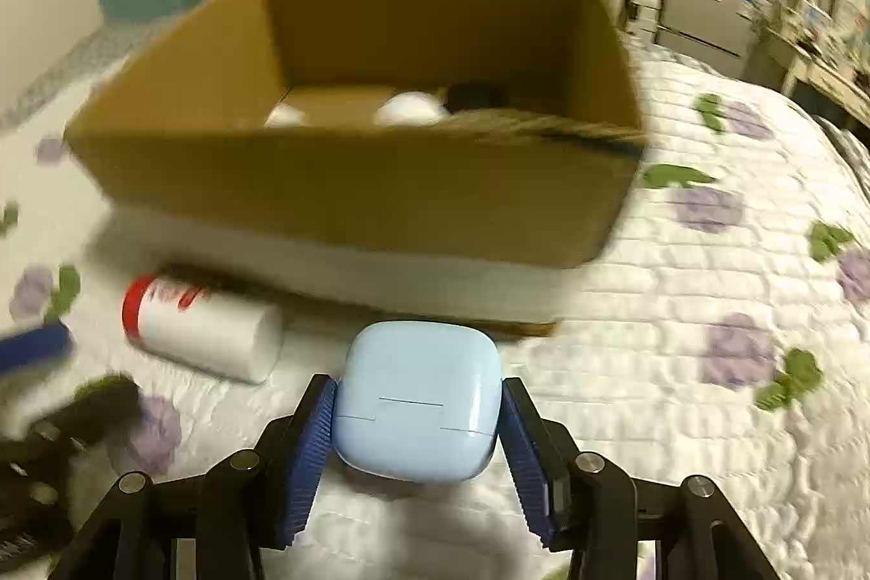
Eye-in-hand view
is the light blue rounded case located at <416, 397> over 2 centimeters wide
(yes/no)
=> yes
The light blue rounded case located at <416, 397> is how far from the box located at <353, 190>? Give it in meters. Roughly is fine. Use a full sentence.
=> Measured point to point, the box located at <353, 190> and the light blue rounded case located at <416, 397> are 0.05 meters apart.
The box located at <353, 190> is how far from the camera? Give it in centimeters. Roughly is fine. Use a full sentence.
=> The box located at <353, 190> appears at a camera distance of 10 centimeters.
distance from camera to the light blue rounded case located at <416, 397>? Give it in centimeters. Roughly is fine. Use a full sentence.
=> From the viewpoint of this photo, the light blue rounded case located at <416, 397> is 10 centimeters away.
